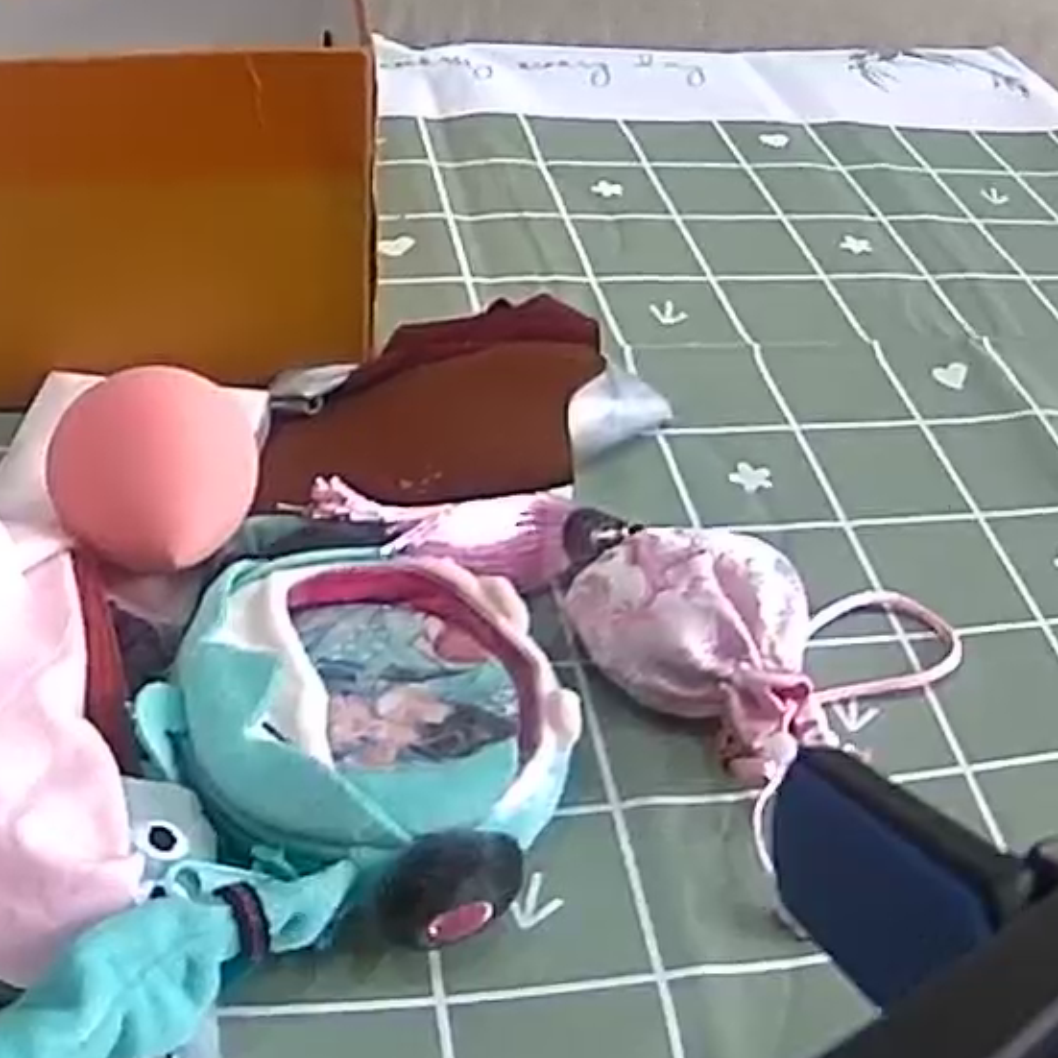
Suppose a half-photo thumbnail must include the pink ball. Which half, left or right, should it show?
(A) right
(B) left

B

Which side edge, left or right, would the pink ball leave the frame through if it took the longest horizontal path out?
(A) left
(B) right

B

Sweeping sideways from the photo's centre, which direction gets you to the orange box located at 148,141 before you hit the edge, right or left?
(A) left
(B) right

A

